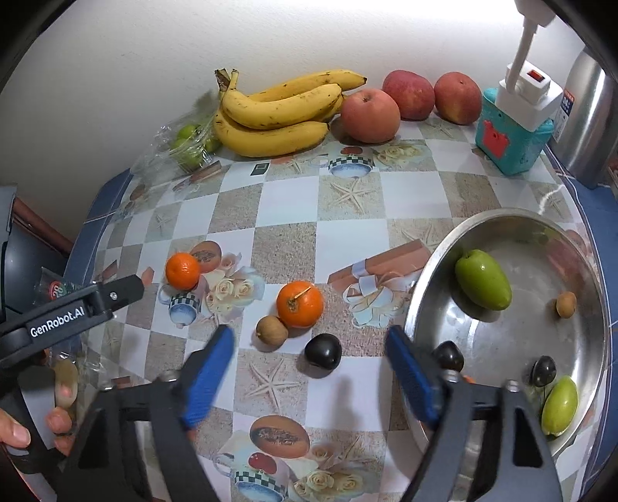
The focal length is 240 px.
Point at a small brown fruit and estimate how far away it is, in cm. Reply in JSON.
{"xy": [271, 329], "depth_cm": 17.6}
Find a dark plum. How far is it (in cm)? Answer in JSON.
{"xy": [323, 351], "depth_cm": 16.1}
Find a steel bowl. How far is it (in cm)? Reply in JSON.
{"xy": [433, 278], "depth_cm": 15.2}
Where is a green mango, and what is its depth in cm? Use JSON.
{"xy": [483, 279], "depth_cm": 14.0}
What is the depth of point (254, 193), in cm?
26.6
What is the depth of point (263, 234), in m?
0.239
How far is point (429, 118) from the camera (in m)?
0.260
